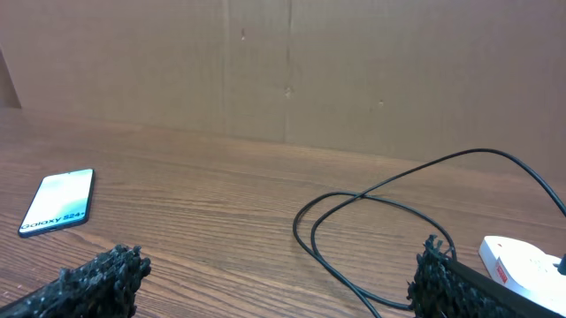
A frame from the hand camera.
Measured from the camera, the point at (513, 102) is five hundred seven millimetres away.
From the lens, the point at (138, 292) is about two hundred ninety-six millimetres away.
The z-distance from the camera to the point at (462, 251) is three hundred sixty-one millimetres.
When the point at (101, 215) and the point at (466, 290) are compared by distance to the camera, the closer is the point at (466, 290).
In camera coordinates, the point at (523, 20) has a depth of four hundred fifty-eight millimetres.
